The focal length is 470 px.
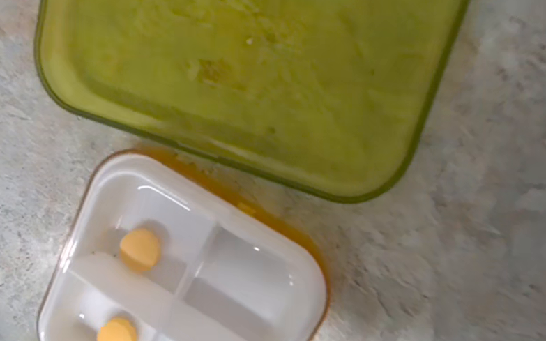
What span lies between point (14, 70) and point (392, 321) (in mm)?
128

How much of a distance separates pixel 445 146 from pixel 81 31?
0.10 metres

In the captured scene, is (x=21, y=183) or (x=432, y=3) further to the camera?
(x=21, y=183)

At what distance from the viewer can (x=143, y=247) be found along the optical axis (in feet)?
0.43

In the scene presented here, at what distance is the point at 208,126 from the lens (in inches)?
5.06

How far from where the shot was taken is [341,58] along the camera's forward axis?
12.2 cm

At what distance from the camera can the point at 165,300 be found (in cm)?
13.6

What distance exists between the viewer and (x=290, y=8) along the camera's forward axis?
0.12 m

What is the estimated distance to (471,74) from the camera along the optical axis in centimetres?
12.0

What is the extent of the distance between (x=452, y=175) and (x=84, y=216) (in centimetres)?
10.0

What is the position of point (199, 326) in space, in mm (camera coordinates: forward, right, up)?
(137, -23, -44)

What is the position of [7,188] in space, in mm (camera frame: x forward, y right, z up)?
(139, -84, -6)

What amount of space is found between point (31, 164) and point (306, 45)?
0.289ft

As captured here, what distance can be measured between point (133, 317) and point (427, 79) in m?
0.10

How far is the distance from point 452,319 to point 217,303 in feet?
0.21

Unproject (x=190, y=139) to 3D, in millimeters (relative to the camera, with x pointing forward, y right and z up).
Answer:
(129, -24, 8)

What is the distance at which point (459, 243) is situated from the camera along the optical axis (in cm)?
12.6

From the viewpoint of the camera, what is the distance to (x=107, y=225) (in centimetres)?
13.6

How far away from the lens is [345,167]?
0.13 metres
